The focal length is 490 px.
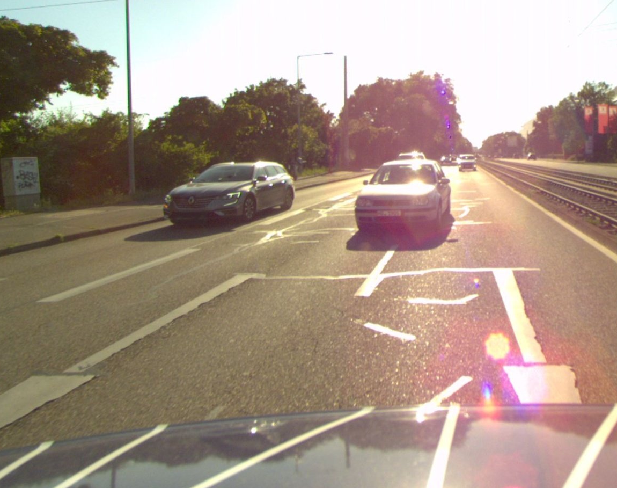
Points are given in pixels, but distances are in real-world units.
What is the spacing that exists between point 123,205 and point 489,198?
11942mm

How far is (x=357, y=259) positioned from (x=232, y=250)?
2690 millimetres

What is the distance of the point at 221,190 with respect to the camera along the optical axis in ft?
42.4

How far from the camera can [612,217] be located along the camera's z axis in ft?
36.9

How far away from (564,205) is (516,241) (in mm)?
6656

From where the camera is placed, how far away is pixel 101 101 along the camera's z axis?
48.7 feet

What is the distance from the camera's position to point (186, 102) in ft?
75.8

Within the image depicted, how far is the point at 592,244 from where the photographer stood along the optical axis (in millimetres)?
7578

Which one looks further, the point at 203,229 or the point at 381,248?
the point at 203,229

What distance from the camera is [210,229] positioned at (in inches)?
511

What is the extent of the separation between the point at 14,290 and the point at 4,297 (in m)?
0.48

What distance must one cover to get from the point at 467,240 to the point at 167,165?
18.3m

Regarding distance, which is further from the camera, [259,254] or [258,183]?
[258,183]

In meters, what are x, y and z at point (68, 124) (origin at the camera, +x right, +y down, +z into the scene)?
(-9.48, -5.22, 23.83)

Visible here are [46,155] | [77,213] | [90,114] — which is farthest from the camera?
[90,114]

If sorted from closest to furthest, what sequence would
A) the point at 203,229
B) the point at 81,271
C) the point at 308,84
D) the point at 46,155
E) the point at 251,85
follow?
the point at 81,271 → the point at 203,229 → the point at 46,155 → the point at 251,85 → the point at 308,84

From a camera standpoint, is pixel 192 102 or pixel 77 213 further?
pixel 192 102

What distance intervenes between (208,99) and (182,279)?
1717cm

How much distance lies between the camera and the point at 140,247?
11.0m

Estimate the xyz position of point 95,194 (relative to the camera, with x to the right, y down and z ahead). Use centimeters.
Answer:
(-735, -203, 2118)

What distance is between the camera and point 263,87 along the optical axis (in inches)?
1855

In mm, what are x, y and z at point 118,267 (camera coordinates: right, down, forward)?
(-2790, 278, 9218)

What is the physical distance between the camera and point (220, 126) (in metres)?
24.0
